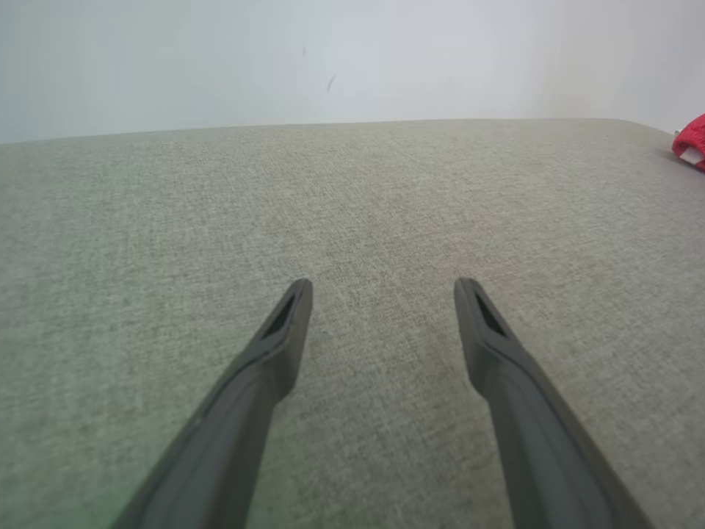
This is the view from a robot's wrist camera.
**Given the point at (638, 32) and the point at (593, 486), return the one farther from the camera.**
point at (638, 32)

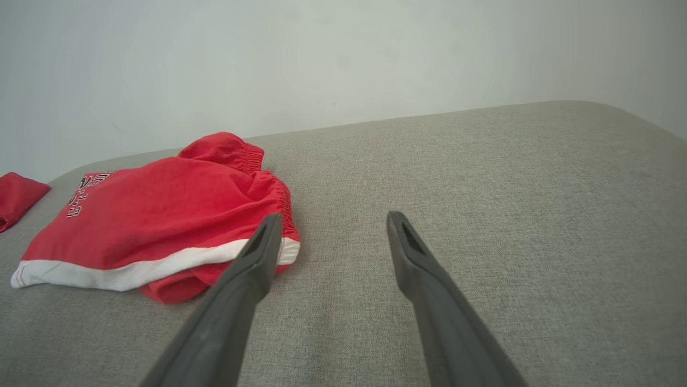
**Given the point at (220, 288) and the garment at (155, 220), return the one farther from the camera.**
garment at (155, 220)

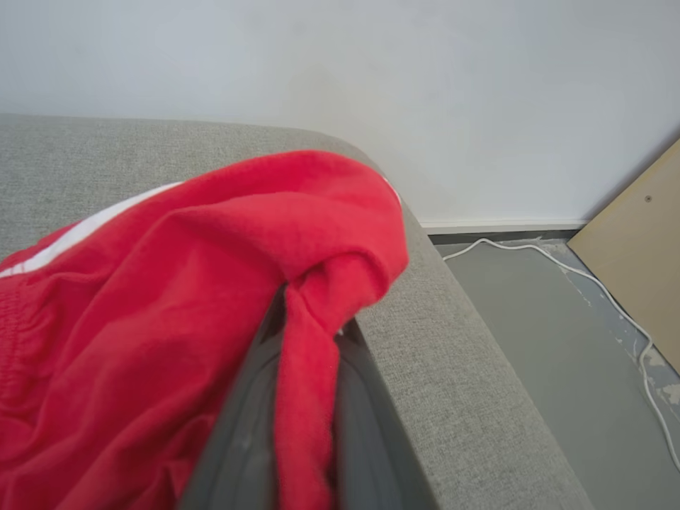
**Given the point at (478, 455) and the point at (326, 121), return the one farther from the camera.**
point at (326, 121)

